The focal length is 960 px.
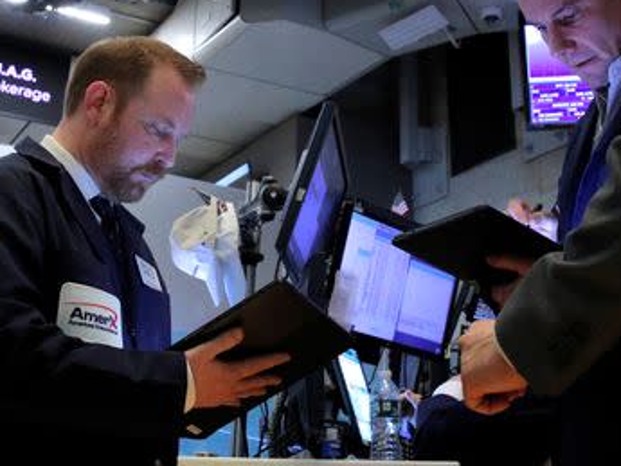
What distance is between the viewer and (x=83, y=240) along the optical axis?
1.80 m

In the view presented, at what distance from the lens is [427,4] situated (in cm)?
594

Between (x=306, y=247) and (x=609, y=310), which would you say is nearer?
(x=609, y=310)

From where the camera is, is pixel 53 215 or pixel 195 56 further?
pixel 195 56

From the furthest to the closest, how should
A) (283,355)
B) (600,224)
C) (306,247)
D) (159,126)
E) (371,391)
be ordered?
(371,391) → (306,247) → (159,126) → (283,355) → (600,224)

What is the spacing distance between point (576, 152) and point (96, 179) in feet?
3.35

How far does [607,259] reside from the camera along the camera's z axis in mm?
1094

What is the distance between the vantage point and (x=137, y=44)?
7.23 feet

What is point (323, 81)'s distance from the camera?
7.33 m

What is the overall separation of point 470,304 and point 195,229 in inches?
37.3

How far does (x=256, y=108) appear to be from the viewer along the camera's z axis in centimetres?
793

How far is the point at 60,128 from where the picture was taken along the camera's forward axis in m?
2.17

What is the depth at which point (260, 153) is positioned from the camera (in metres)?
8.52

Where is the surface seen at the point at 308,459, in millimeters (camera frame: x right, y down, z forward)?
(-4, 441, 1917)

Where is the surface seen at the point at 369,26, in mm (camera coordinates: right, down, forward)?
(394, -1377, 6270)

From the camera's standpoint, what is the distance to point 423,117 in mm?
8064

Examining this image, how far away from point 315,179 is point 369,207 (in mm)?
304

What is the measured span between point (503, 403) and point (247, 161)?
7308 millimetres

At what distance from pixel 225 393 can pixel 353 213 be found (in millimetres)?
1218

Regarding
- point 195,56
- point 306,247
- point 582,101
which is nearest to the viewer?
point 306,247

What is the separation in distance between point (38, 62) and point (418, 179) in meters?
3.35

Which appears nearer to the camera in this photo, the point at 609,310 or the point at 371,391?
the point at 609,310

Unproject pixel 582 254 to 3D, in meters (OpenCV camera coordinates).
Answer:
(0.32, 0.02, 1.12)
